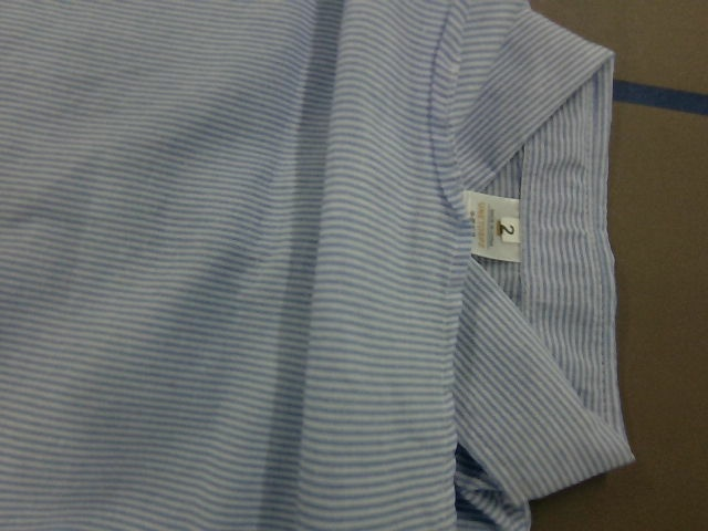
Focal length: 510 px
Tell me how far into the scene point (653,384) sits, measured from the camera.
7.6 inches.
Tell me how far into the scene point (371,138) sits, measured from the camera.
6.7 inches.
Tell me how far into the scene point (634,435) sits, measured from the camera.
7.4 inches.
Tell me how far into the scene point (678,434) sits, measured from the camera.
7.5 inches.
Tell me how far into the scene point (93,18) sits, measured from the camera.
7.9 inches.
